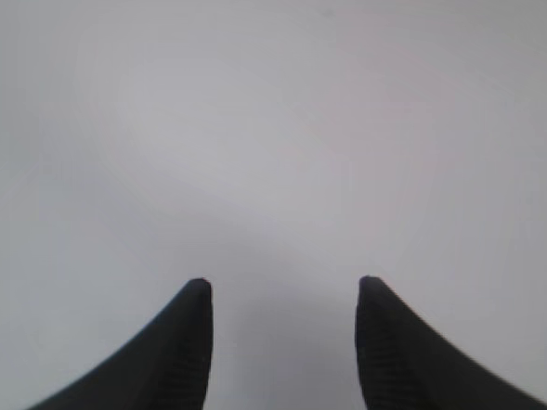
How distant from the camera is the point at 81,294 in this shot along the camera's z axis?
28.2 cm

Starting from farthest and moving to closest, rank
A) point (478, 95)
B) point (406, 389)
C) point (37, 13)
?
1. point (478, 95)
2. point (37, 13)
3. point (406, 389)

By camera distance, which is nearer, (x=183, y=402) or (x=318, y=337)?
(x=183, y=402)

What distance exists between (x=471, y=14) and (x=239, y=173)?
0.619 feet

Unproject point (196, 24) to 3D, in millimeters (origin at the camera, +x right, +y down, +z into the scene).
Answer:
(-49, -115, 289)

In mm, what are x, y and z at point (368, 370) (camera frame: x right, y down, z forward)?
(22, 39, 108)

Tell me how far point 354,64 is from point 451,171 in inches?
3.75

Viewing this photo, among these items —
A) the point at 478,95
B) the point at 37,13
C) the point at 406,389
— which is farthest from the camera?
the point at 478,95

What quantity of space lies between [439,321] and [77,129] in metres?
0.26

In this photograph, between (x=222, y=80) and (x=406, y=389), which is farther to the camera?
(x=222, y=80)

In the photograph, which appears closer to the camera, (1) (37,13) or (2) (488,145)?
(1) (37,13)

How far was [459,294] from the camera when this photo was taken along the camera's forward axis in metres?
0.30

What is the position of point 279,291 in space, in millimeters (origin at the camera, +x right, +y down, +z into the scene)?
(4, 55, 292)

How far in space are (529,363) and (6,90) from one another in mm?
374

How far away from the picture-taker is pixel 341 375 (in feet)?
0.96

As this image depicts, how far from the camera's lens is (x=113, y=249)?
0.28 metres

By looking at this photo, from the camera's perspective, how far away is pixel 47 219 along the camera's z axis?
0.28m

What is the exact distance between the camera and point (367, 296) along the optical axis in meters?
0.11

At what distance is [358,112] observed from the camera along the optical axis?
297mm

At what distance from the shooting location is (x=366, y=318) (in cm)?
10.8

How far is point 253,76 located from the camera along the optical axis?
291 mm

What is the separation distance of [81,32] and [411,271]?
0.845 ft

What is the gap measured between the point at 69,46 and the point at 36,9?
0.03 m
